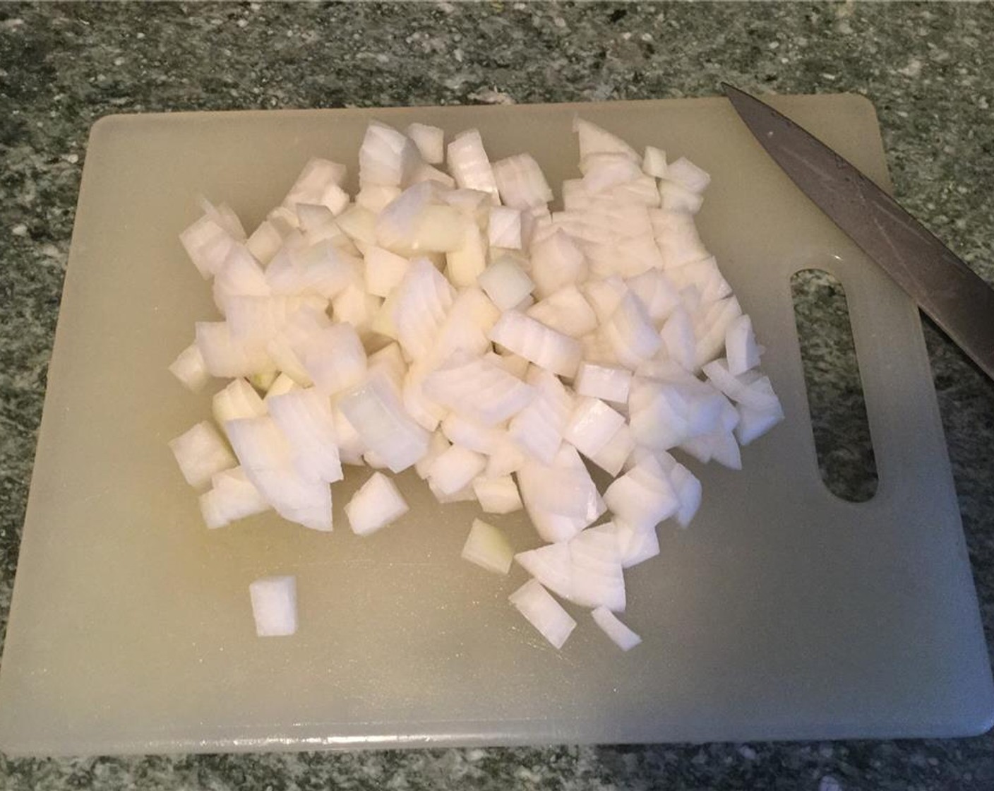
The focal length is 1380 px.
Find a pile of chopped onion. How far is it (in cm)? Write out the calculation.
Location: (473, 358)
Endpoints: (180, 353), (767, 378)
Apparent size = √((767 − 180)² + (378 − 353)²) = 588 px
Actual size ≈ 20.5 cm
Depth = focal length × actual size / apparent size = 1380 × 20.5 / 588 = 48.1 cm
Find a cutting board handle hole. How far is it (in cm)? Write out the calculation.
Location: (834, 386)
Endpoints: (812, 269), (855, 501)
Apparent size = √((855 − 812)² + (501 − 269)²) = 236 px
Actual size ≈ 8.7 cm
Depth = focal length × actual size / apparent size = 1380 × 8.7 / 236 = 50.9 cm
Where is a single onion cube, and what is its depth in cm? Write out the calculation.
Location: (543, 612)
Endpoints: (520, 587), (567, 638)
Apparent size = √((567 − 520)² + (638 − 587)²) = 69 px
Actual size ≈ 2.4 cm
Depth = focal length × actual size / apparent size = 1380 × 2.4 / 69 = 48.0 cm
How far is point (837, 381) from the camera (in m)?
0.508
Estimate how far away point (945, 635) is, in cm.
47.0
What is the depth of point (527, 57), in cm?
57.3
